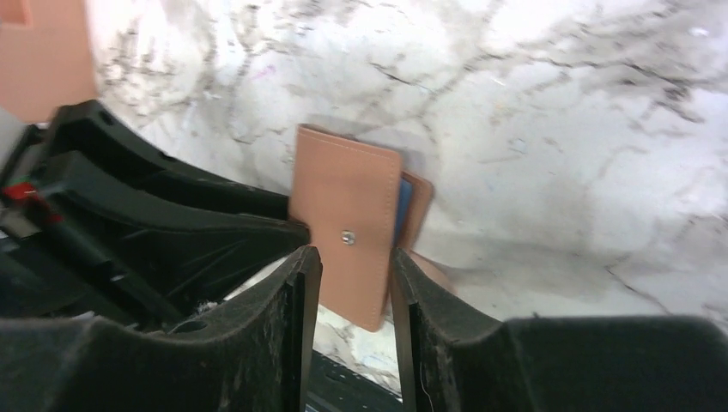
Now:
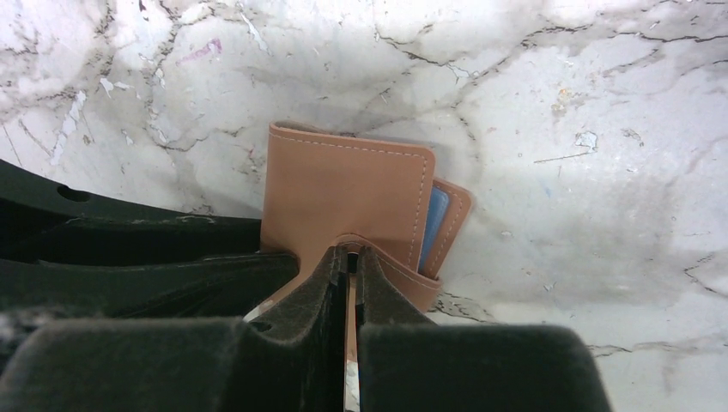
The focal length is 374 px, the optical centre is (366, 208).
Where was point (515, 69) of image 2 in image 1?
[462, 87]
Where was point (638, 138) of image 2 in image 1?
[557, 145]
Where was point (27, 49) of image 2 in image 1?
[168, 72]
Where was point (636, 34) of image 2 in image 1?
[548, 61]
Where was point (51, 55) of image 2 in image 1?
[180, 76]
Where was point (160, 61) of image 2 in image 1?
[239, 80]
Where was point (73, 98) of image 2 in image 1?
[189, 104]
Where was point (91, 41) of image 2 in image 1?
[201, 66]
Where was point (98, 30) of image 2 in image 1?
[205, 59]
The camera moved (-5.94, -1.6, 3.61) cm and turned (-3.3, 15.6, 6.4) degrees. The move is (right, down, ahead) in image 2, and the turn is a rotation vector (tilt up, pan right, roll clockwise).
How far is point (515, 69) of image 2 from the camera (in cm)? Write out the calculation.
Match in image 1: (462, 87)
Lens distortion: small
With the camera's turn undone = (462, 87) rotated by (3.3, -15.6, -6.4) degrees = (344, 62)
Shift in x = 344 - 515 = -171 px
Pixels from centre = 344 - 366 = -22 px
Depth = (focal length × move right - pixels from centre × move ahead) / shift = (374 × (-5.94) - (-22) × 3.61) / (-171) = (-2221.56 - (-79.42)) / (-171) = -2142.14 / (-171) = 12.5 cm
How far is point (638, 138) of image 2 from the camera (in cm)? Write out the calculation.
Match in image 1: (557, 145)
Lens distortion: small
With the camera's turn undone = (557, 145) rotated by (3.3, -15.6, -6.4) degrees = (435, 115)
Shift in x = 435 - 638 = -203 px
Pixels from centre = 435 - 366 = 69 px
Depth = (focal length × move right - pixels from centre × move ahead) / shift = (374 × (-5.94) - 69 × 3.61) / (-203) = (-2221.56 - 249.09) / (-203) = -2470.65 / (-203) = 12.2 cm
